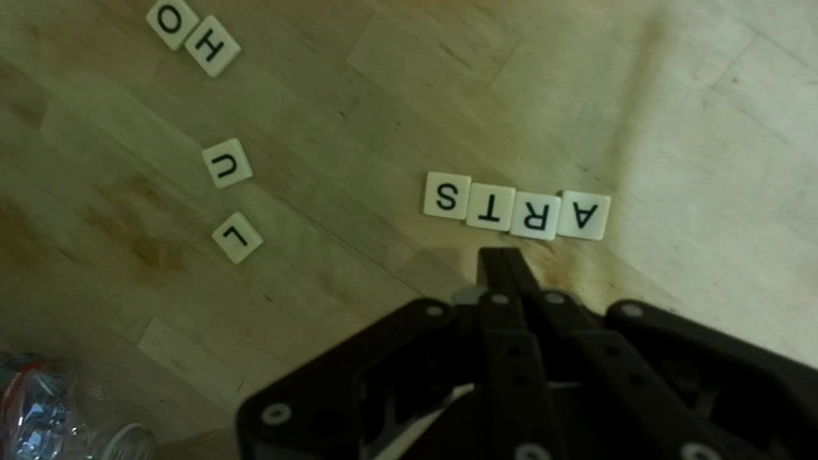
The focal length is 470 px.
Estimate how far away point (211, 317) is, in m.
0.241
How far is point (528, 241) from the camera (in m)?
0.202
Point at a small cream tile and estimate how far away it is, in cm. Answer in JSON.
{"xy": [237, 237], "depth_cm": 22.5}
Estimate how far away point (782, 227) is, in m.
0.183
